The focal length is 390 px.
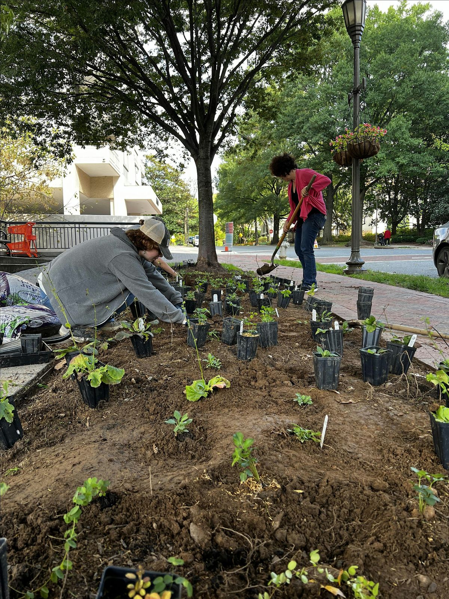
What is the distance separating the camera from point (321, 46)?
9383 mm

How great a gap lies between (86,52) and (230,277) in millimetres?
4608

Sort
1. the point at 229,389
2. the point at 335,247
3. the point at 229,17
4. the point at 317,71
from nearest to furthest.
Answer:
the point at 229,389 < the point at 229,17 < the point at 317,71 < the point at 335,247

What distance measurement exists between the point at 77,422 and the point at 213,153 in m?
8.27

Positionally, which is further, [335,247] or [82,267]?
[335,247]

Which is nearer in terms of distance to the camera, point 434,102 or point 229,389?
point 229,389

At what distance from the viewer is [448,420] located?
168cm

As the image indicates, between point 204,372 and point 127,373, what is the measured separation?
1.95 ft

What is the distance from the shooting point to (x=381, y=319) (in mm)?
4391

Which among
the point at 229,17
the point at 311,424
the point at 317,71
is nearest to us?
the point at 311,424

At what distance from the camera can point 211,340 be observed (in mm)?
3791

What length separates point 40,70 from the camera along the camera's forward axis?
6922 mm

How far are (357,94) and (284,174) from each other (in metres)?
4.63

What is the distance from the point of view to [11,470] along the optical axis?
180cm

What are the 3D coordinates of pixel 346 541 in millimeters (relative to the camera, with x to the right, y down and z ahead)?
(413, 816, 1309)

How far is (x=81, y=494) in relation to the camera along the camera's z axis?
4.55ft

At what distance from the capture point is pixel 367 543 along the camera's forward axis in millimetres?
1281

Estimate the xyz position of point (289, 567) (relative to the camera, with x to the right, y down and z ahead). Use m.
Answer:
(0.18, 0.76, 1.10)

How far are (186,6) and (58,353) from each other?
788cm

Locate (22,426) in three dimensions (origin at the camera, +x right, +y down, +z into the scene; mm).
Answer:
(-1148, 725, 2203)

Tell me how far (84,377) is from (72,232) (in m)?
15.6

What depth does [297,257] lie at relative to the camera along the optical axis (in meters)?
14.8

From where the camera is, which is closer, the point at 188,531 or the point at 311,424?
the point at 188,531
